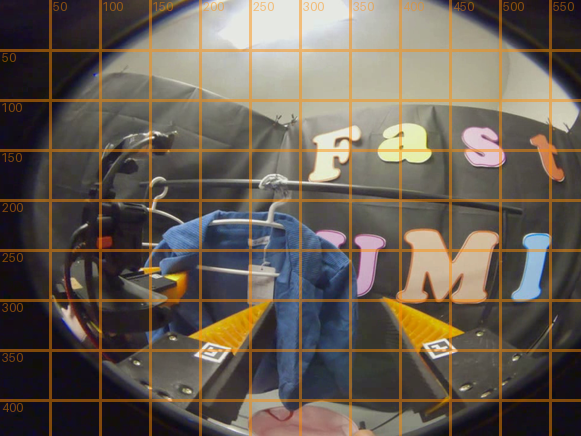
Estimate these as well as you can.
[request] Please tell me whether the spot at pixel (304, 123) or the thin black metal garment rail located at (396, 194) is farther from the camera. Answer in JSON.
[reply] {"answer": "spot at pixel (304, 123)"}
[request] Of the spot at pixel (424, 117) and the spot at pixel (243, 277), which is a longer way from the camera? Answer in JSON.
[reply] {"answer": "spot at pixel (424, 117)"}
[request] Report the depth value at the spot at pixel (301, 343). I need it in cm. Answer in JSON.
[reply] {"answer_cm": 26.7}
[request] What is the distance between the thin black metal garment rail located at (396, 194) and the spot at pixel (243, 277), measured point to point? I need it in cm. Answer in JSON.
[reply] {"answer_cm": 31.3}
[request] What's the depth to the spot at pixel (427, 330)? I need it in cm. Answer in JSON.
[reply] {"answer_cm": 6.9}
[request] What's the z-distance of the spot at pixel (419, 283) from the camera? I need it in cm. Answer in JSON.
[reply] {"answer_cm": 51.7}
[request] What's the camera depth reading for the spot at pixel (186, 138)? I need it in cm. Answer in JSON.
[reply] {"answer_cm": 73.6}
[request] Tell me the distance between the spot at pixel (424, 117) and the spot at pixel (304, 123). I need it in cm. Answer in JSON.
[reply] {"answer_cm": 75.2}
